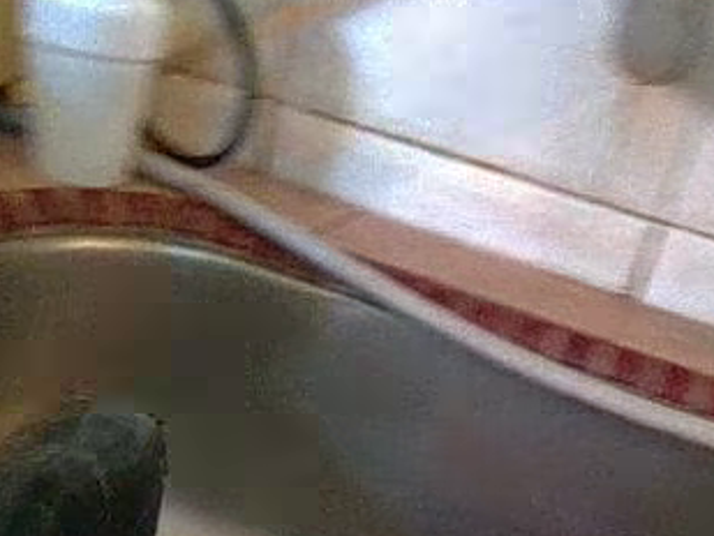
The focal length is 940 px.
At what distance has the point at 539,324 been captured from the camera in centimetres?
36.7

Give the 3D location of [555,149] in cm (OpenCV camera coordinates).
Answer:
(9.0, -5.3, 42.0)

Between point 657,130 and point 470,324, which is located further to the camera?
point 657,130

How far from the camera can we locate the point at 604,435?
34.0 centimetres

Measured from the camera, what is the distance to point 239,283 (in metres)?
0.381

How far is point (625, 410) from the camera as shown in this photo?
331mm

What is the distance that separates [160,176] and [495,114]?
0.496ft

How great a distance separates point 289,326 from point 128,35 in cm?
12.7

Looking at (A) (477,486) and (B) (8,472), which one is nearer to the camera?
(B) (8,472)

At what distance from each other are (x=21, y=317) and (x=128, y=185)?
0.248 ft

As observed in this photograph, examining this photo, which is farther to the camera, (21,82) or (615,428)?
(21,82)

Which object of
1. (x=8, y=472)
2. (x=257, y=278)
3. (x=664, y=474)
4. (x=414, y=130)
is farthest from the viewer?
(x=414, y=130)

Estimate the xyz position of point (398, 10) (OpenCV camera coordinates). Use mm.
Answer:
(19, -115, 429)

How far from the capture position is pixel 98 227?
1.247 feet

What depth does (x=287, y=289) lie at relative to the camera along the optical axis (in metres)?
0.375

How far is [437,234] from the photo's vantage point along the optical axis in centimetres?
44.1

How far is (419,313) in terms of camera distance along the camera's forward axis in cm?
35.8

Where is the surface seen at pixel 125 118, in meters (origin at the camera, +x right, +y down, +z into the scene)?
(-0.092, -0.059, 0.383)

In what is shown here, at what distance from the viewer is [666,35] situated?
0.327 m

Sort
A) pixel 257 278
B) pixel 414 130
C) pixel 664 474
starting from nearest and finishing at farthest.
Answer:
pixel 664 474, pixel 257 278, pixel 414 130

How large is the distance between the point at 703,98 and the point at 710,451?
0.509 ft

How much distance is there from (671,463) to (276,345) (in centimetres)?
16.2

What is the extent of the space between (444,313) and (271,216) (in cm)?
8.4
